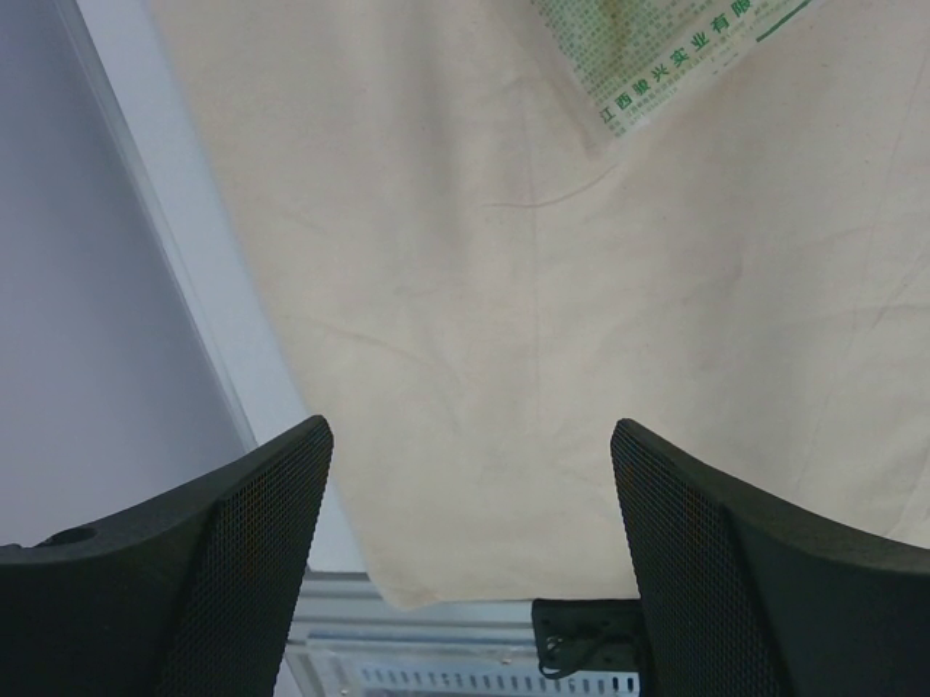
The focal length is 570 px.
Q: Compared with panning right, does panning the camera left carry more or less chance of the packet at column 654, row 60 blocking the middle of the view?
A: less
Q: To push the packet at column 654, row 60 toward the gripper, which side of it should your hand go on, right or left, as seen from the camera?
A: right
